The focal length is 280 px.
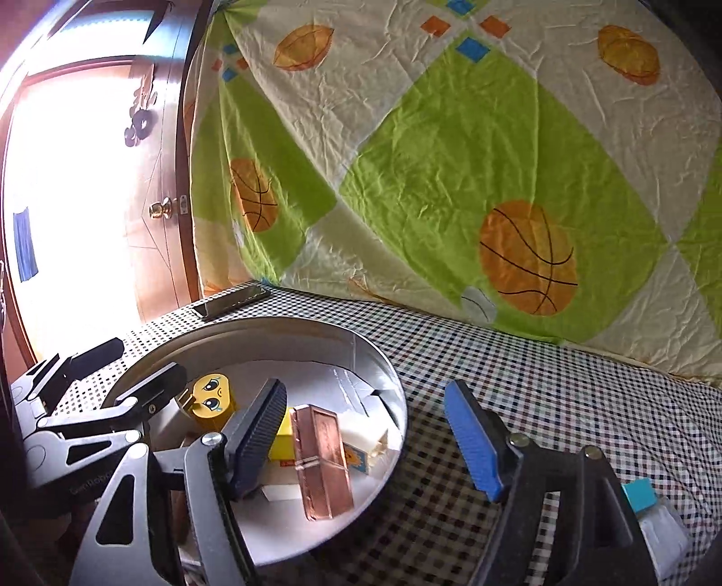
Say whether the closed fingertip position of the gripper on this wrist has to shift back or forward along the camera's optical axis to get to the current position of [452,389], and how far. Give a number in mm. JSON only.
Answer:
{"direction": "back", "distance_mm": 23}

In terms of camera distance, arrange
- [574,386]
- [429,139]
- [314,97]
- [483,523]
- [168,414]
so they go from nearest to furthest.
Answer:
[483,523] < [168,414] < [574,386] < [429,139] < [314,97]

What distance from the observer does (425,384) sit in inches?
11.90

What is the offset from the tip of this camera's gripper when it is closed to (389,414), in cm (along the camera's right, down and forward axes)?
(2.2, 5.8, 11.2)

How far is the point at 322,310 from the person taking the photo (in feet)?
1.571

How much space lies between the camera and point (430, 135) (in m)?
0.317

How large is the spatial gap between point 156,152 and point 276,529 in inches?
38.15

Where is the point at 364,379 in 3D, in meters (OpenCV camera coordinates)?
(0.001, 0.071, 0.280)

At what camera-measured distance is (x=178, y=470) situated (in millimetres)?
56

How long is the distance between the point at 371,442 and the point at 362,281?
1.108 ft

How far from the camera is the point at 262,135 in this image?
442 mm

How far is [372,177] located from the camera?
385 millimetres

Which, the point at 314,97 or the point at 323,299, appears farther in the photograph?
the point at 323,299

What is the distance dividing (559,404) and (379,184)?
0.385 meters

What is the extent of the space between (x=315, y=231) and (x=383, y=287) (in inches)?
6.28

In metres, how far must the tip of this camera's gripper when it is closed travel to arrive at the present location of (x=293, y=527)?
0.124

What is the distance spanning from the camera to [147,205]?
685 millimetres

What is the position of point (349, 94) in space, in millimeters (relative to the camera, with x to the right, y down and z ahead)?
(-24, -339, 337)

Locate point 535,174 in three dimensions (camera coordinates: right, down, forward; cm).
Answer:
(22.0, -17.5, 27.4)

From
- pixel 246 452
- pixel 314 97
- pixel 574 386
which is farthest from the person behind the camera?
pixel 314 97

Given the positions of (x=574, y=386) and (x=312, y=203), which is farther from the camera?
(x=312, y=203)

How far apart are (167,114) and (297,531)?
3.154 feet

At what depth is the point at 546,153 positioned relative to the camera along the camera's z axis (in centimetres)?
25.5

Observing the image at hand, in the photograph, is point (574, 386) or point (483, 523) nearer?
point (483, 523)

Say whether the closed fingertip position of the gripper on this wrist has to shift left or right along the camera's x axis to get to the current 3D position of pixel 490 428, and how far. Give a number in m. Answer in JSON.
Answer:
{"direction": "right", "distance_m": 0.040}

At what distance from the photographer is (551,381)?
0.288m

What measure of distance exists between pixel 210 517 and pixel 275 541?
0.143 m
